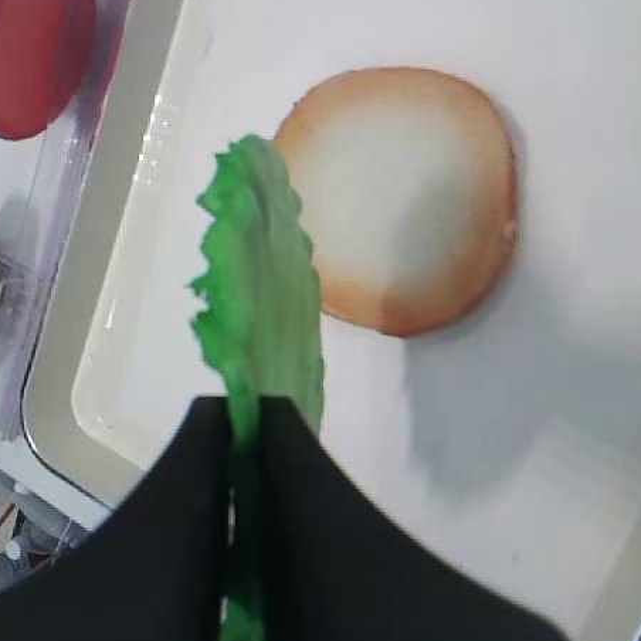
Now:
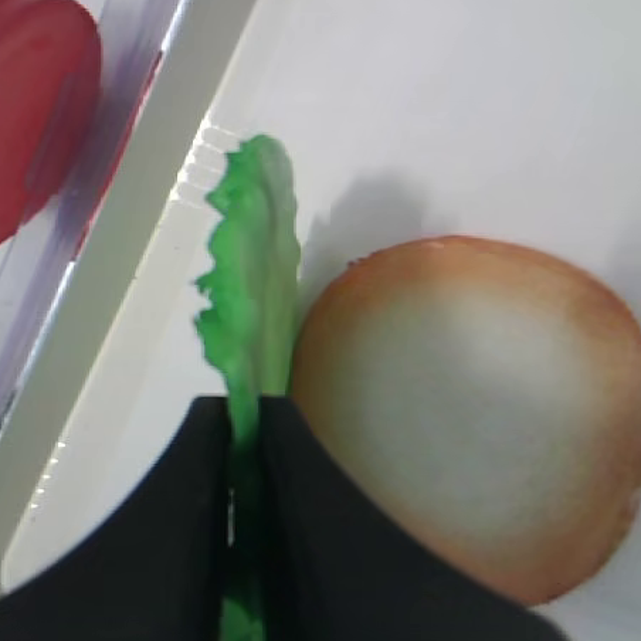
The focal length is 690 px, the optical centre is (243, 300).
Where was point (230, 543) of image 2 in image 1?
on the gripper
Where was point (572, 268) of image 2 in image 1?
[449, 75]
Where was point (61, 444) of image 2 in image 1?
[103, 295]
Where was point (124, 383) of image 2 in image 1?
[144, 238]
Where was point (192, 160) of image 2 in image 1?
[173, 54]
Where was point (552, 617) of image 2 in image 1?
[469, 338]
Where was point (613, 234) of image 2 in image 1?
[479, 50]
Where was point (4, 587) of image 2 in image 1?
[74, 414]
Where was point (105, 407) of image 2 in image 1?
[132, 260]
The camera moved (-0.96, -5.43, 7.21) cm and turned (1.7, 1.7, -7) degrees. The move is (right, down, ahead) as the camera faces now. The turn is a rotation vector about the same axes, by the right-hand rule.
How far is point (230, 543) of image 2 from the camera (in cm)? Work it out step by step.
In image 1: it moves with the camera, so can't triangulate
Depth ≈ 10.7 cm
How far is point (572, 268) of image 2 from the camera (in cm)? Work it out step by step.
In image 1: (449, 75)
Lens distortion: small
Without the rotation = (449, 75) rotated by (-1.7, -1.7, 7) degrees = (449, 124)
Parallax in y = 124 - 268 = -144 px
Pixels from centre = 124 - 300 = -176 px
Depth = (focal length · move down - pixels from centre · move ahead) / parallax = (690 · (-5.43) - (-176) · 7.21) / (-144) = (-3746.7 - (-1268.96)) / (-144) = -2477.74 / (-144) = 17.2 cm
